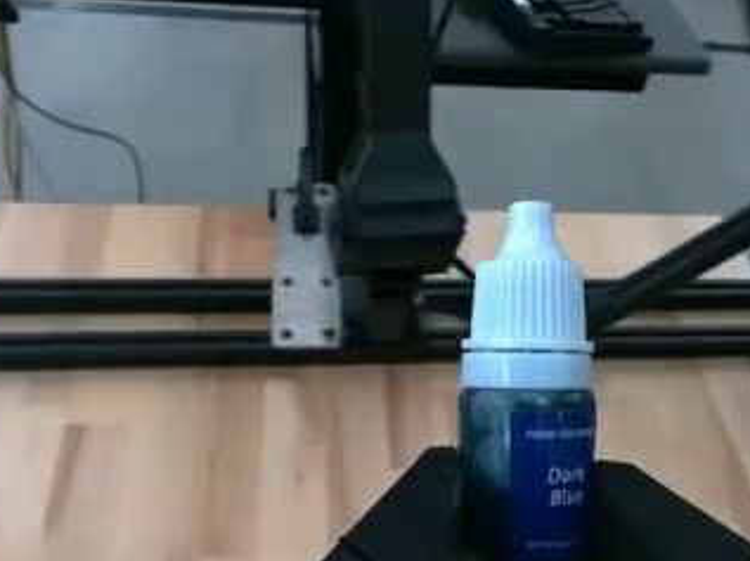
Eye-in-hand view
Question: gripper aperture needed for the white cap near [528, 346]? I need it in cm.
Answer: My estimate is 1.4 cm.

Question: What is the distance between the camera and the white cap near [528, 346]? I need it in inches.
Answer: I'd estimate 3.9 in.

